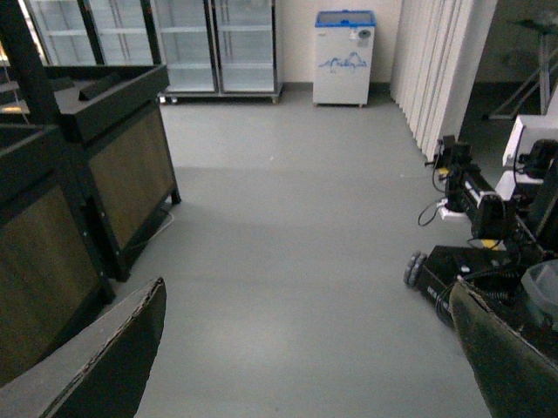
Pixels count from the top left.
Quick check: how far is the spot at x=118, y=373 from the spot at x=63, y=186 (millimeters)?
Approximately 1185 mm.
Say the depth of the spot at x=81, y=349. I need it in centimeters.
Approximately 7.0 cm.
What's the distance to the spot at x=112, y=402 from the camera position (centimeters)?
Approximately 7.5 cm.
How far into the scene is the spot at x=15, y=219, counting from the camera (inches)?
Approximately 35.9 in.
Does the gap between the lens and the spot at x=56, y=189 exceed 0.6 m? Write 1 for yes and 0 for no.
1
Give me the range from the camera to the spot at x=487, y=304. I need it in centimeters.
Approximately 8.5 cm.
